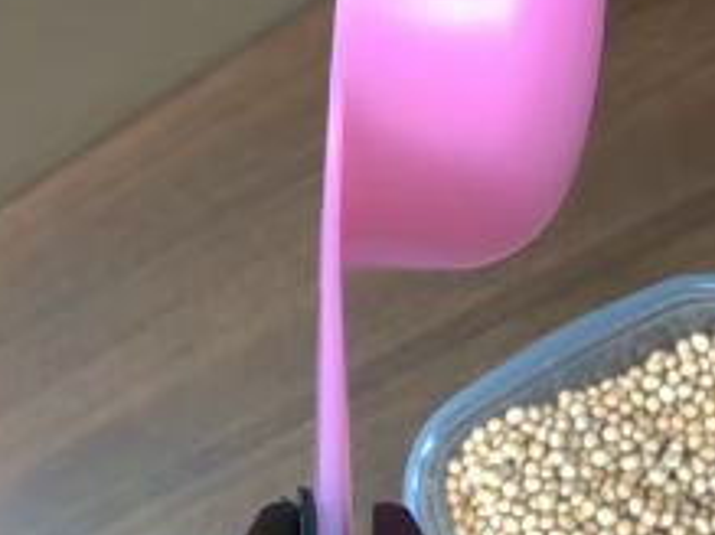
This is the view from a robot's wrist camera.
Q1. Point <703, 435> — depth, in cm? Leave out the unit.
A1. 40.0

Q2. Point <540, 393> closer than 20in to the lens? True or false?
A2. true

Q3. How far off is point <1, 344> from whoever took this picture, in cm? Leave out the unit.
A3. 62.9

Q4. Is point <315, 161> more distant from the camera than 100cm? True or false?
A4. false

